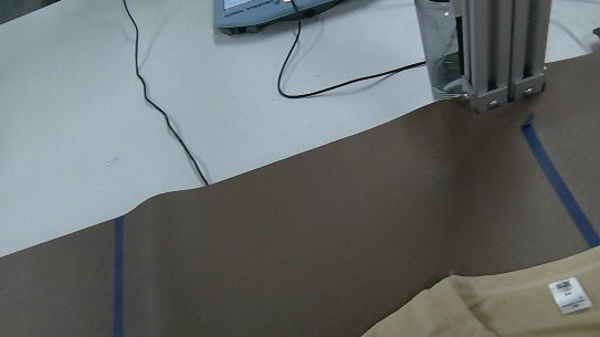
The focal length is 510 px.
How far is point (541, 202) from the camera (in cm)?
41.1
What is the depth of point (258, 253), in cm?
45.6
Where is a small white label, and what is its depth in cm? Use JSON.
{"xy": [571, 298], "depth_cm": 36.6}
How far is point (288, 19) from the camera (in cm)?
78.8
